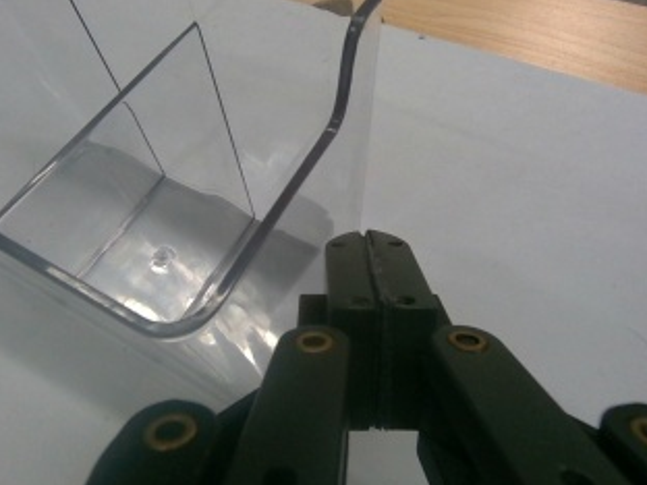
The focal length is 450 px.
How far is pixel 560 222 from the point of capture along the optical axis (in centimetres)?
16.5

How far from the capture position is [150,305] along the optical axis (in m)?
0.153

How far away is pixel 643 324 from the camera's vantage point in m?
0.146

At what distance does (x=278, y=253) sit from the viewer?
0.527 feet

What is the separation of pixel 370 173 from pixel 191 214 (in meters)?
0.070

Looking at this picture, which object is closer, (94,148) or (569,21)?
(94,148)

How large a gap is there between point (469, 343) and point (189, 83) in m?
0.178

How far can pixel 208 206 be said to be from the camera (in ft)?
0.562

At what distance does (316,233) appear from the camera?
0.165 m

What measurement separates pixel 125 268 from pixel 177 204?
3.1 cm

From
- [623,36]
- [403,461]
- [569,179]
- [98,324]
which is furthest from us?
[623,36]

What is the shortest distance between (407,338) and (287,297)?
0.076 meters

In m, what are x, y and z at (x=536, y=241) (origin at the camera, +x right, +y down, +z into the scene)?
(0.076, 0.000, 0.162)

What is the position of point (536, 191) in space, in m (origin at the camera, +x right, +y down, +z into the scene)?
(0.081, -0.019, 0.172)

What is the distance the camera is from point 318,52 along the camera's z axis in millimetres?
212

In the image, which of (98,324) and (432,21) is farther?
(432,21)

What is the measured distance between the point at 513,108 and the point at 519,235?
0.062 metres

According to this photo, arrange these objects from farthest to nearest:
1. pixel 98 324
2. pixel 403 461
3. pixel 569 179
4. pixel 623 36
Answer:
1. pixel 623 36
2. pixel 569 179
3. pixel 98 324
4. pixel 403 461

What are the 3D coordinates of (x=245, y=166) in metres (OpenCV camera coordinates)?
(-0.031, -0.030, 0.181)

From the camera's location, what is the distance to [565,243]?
161 millimetres

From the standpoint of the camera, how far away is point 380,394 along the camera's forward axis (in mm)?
77

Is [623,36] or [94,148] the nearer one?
[94,148]

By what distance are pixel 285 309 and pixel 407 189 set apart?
6.7 centimetres
